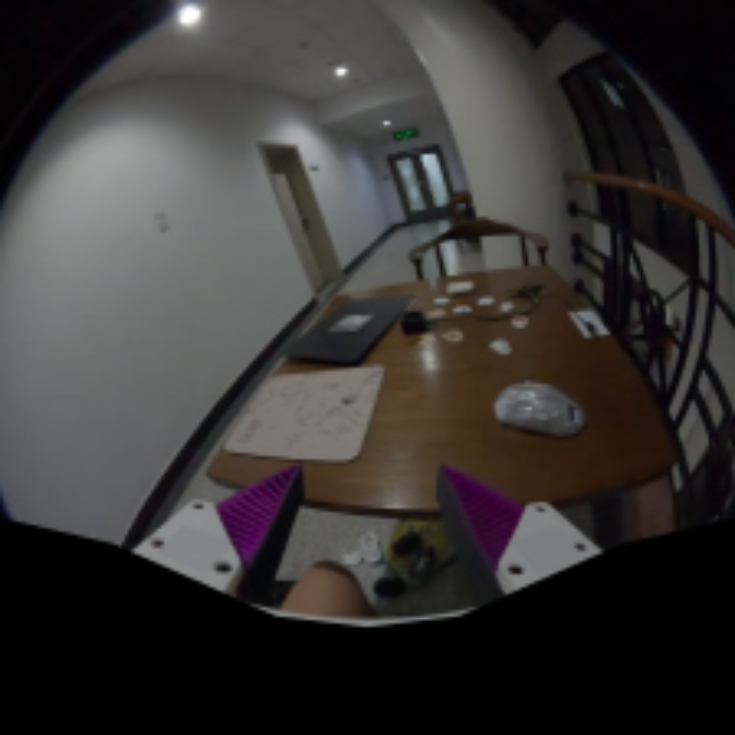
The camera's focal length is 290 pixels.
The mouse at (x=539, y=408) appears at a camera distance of 0.30 metres.
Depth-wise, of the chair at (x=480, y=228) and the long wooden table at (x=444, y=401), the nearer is the long wooden table.
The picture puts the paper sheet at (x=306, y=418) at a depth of 0.47 metres.
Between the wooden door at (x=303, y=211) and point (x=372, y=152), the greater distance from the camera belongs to point (x=372, y=152).
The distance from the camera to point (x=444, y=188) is 5.83 metres.
